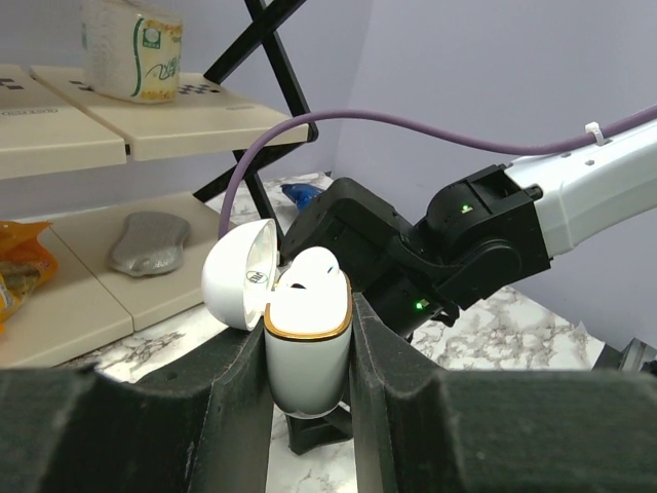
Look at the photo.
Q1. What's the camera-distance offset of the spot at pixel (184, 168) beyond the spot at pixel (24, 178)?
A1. About 6.3 inches.

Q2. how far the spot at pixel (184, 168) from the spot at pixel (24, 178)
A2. About 9.4 inches.

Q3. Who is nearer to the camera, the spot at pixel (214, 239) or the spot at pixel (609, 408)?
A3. The spot at pixel (609, 408).

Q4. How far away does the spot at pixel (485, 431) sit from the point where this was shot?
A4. About 1.2 inches.

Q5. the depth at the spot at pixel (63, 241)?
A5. About 21.0 inches.

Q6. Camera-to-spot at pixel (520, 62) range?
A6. About 27.5 inches.

